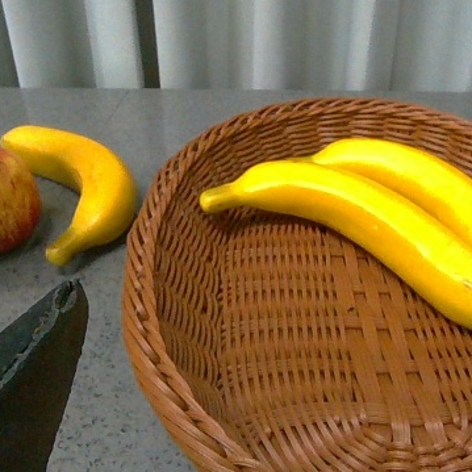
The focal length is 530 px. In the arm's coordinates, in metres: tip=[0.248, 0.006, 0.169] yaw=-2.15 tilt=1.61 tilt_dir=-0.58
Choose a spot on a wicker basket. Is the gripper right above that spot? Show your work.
Wicker basket: at (175, 312)
Going straight down, the gripper lands: below the picture
Offset right in the picture ≈ -0.044 m
Offset up in the picture ≈ 0.120 m
Picture right, in the arm's axes = (cos(yaw), sin(yaw)) = (cos(-2.15), sin(-2.15)) = (-0.547, -0.837)
Picture up, in the arm's axes = (-sin(yaw), cos(yaw)) = (0.837, -0.547)
Move = offset right · picture right + offset up · picture up = -0.044 · (-0.547, -0.837) + 0.120 · (0.837, -0.547) = (0.125, -0.029) m
Goal = tip + move = (0.248, 0.006) + (0.125, -0.029) = (0.373, -0.023) m
Length of the move = √(0.125² + (-0.029)²) = 0.128 m
Lined up (within 0.02 m)? 0.128 ≥ 0.02, so no
